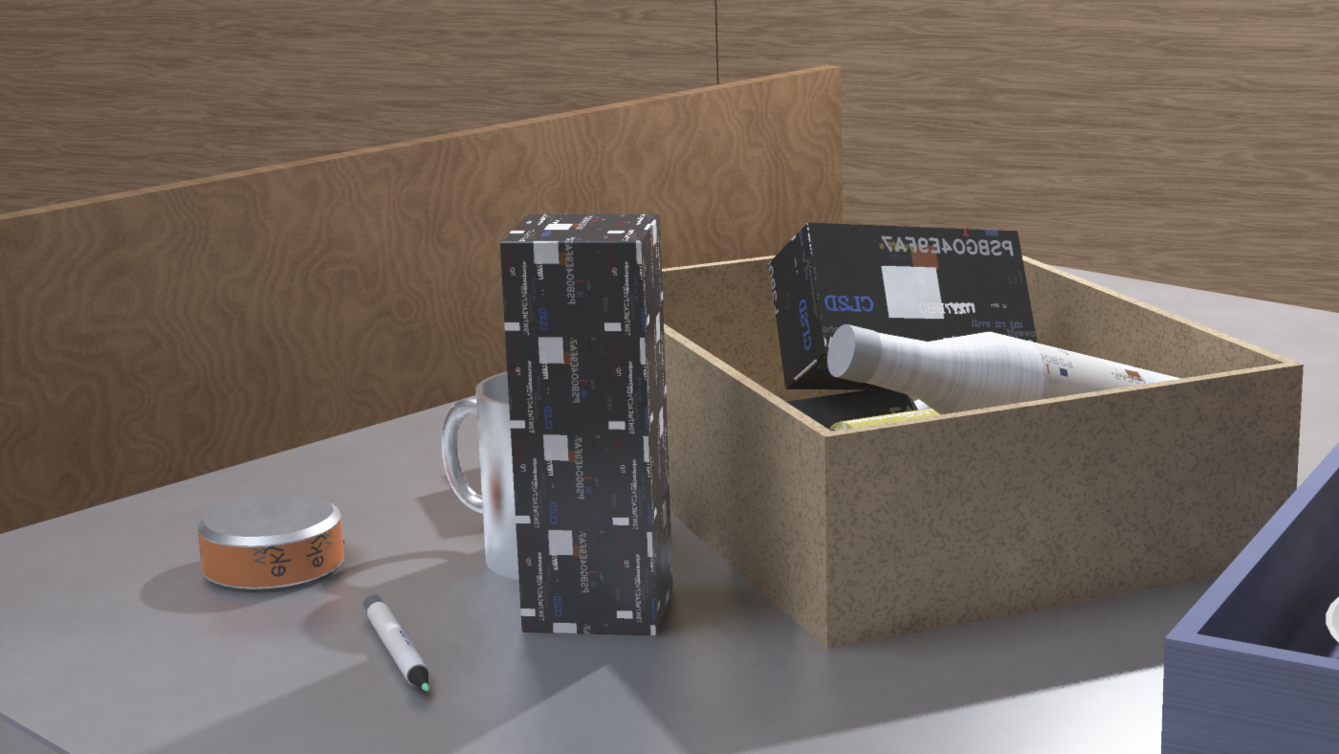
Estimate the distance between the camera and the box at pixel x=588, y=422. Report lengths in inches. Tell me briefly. It's 44.1 in away.
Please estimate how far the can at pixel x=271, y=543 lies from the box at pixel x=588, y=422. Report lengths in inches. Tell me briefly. ~8.9 in
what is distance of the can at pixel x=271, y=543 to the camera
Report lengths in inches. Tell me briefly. 48.0 in or so.
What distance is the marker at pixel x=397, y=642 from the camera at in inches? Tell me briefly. Roughly 44.2 in from the viewpoint.
